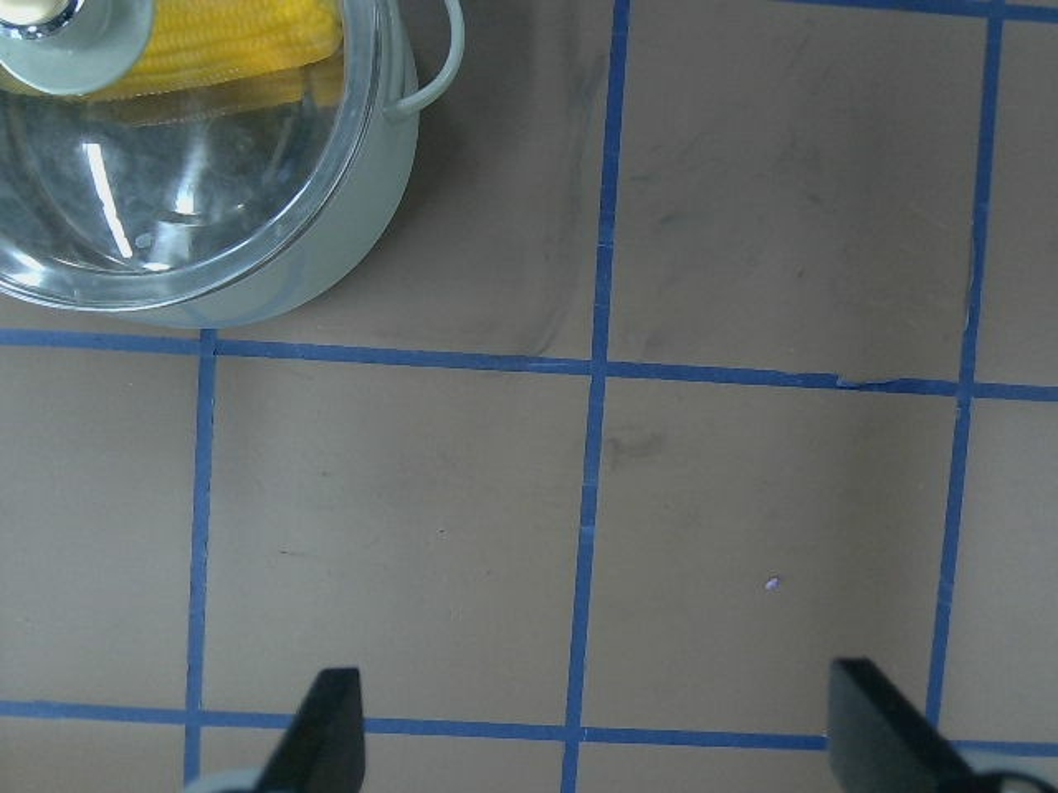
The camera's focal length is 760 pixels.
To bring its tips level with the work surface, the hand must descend 32 centimeters.
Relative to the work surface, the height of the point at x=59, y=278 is 13 centimeters.
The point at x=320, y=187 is 13 centimeters above the work surface.
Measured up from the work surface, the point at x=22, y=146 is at 8 centimeters.
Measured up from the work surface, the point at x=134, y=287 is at 13 centimeters.
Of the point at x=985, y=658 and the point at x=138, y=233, the point at x=985, y=658 is lower.
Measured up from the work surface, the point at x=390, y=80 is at 12 centimeters.
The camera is 48 centimeters above the work surface.
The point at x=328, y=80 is 6 centimeters above the work surface.
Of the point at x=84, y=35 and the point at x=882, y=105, the point at x=882, y=105 is lower.
